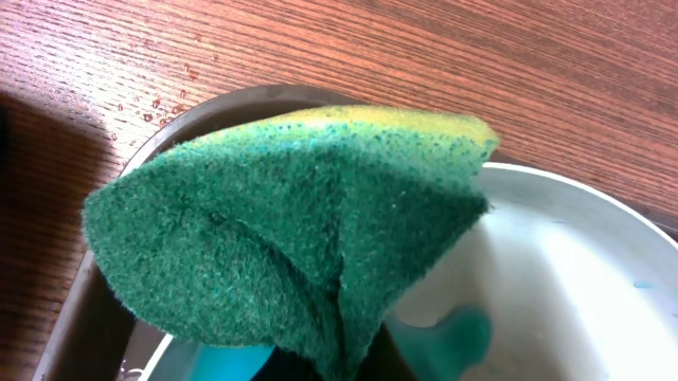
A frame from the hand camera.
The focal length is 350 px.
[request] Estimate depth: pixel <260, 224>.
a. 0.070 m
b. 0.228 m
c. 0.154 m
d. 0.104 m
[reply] a
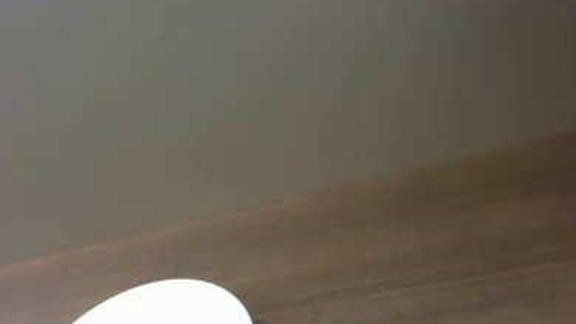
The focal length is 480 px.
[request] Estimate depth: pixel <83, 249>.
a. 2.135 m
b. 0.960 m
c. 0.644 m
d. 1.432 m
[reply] c
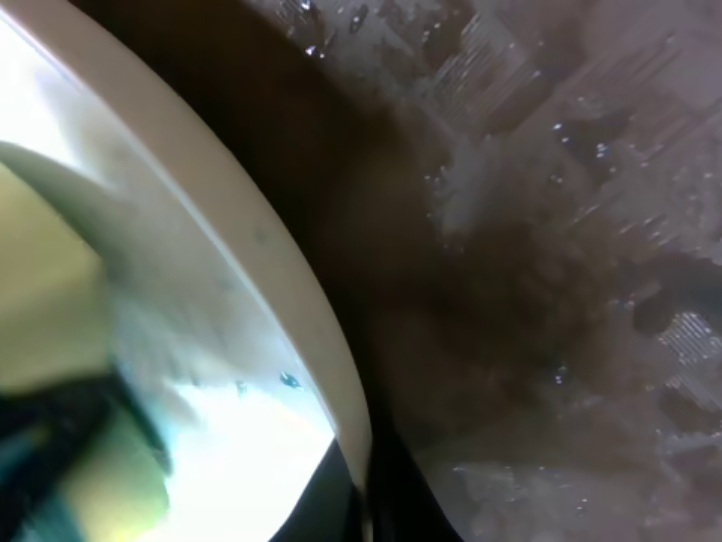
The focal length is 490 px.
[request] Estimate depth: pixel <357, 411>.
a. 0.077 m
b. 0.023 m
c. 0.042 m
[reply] a
